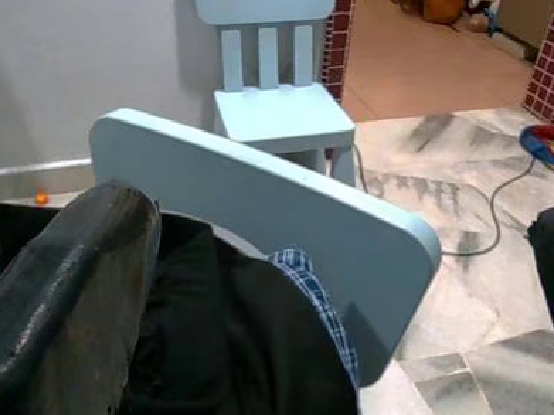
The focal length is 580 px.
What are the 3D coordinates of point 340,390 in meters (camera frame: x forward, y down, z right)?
(0.371, 0.117, 0.041)

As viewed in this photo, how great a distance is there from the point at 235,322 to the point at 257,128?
0.932m

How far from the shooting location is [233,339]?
1.240 ft

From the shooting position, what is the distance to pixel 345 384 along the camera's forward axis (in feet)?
1.233

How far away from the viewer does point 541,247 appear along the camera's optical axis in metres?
0.098

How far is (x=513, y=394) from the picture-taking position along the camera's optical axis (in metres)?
1.126

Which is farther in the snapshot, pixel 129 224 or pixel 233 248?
pixel 233 248

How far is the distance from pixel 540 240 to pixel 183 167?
448mm

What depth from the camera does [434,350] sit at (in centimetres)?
120.4

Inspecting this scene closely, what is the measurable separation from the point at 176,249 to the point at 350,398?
17.3 cm

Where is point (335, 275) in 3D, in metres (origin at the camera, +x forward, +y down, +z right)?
(0.483, 0.057, 0.048)

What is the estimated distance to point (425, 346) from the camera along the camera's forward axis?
121.2 cm

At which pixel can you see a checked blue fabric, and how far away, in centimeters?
(319, 305), 42.1 centimeters

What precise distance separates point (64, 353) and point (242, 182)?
0.427 meters

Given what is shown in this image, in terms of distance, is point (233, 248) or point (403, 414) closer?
point (233, 248)

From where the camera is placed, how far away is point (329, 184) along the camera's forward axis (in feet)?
1.530

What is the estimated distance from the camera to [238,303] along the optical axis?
1.299ft

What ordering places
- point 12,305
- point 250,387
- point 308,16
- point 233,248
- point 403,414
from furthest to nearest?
1. point 308,16
2. point 403,414
3. point 233,248
4. point 250,387
5. point 12,305
